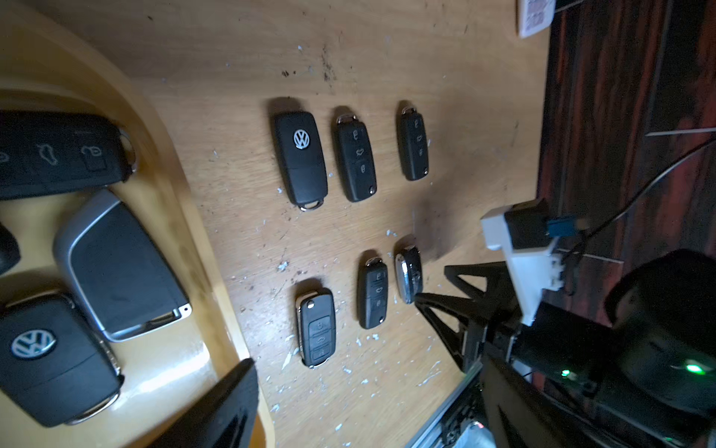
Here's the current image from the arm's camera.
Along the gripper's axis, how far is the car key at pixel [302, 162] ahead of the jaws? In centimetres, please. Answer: Looks like 12.7 cm.
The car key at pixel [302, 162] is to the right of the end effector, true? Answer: no
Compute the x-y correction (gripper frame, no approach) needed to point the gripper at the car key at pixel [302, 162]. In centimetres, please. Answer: The alignment correction needed for the car key at pixel [302, 162] in the gripper's own frame is 4.9 cm to the left and 4.3 cm up.
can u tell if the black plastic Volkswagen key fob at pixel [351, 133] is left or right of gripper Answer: Confirmed: left.
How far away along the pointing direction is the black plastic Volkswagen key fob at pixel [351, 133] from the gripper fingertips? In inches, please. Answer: 6.4 in from the fingertips.
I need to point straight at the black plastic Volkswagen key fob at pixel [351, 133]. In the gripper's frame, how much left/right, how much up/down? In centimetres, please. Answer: Move 1.3 cm to the left and 5.8 cm up.
